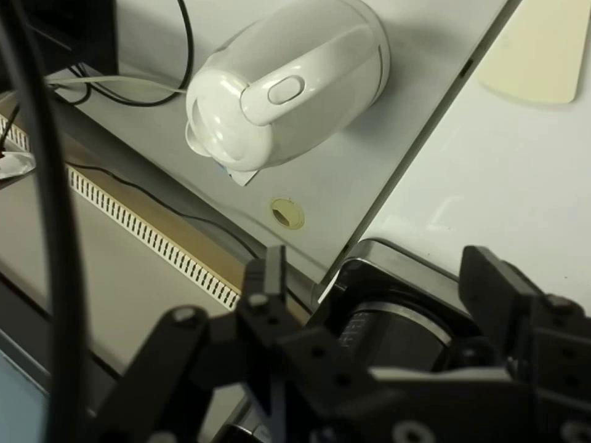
<question>What's the distance to the point at (542, 299) from the camera position?
A. 6 cm B. 12 cm</question>
<answer>B. 12 cm</answer>
<question>In this picture, how far from the camera is the point at (497, 412)?
A. 19 cm B. 9 cm C. 4 cm</question>
<answer>B. 9 cm</answer>
<question>Estimate depth: the point at (412, 324).
A. 45 cm B. 91 cm</question>
<answer>A. 45 cm</answer>
<question>Which one is less deep in the scene, the point at (530, 391) or the point at (88, 103)?
A. the point at (88, 103) B. the point at (530, 391)</question>
<answer>B. the point at (530, 391)</answer>
<question>How far does the point at (329, 402) lie from the point of view of this shot?
A. 8 cm B. 5 cm</question>
<answer>A. 8 cm</answer>
<question>From this vantage point, how far off is the point at (143, 424)?
A. 5 cm B. 8 cm</question>
<answer>B. 8 cm</answer>
<question>Any idea how far the point at (530, 391) is from the point at (143, 424)?
A. 7 cm B. 14 cm C. 56 cm D. 28 cm</question>
<answer>A. 7 cm</answer>
<question>I need the actual distance from the point at (412, 324) to the point at (542, 299), not the on-screen one.
A. 58 cm B. 34 cm C. 20 cm D. 12 cm</question>
<answer>B. 34 cm</answer>
